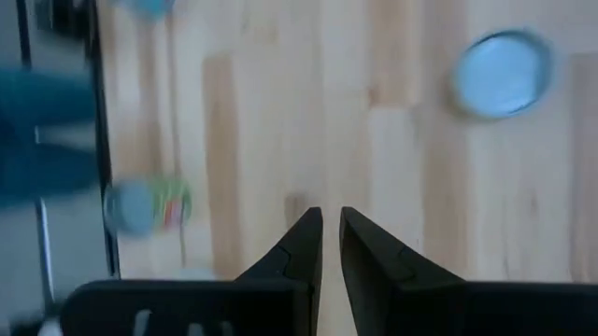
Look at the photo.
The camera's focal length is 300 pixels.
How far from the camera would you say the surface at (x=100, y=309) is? The camera is 34mm from the surface at (x=100, y=309).
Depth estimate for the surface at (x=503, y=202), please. 251mm or so.
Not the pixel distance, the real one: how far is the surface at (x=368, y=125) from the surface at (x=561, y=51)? About 156mm, straight-line.
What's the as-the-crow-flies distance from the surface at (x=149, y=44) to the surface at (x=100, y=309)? It's about 385mm.
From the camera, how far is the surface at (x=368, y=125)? It's roughly 280mm from the lens.
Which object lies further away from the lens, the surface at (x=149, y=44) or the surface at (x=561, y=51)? It would be the surface at (x=149, y=44).
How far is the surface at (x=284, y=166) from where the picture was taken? Depth: 307mm.
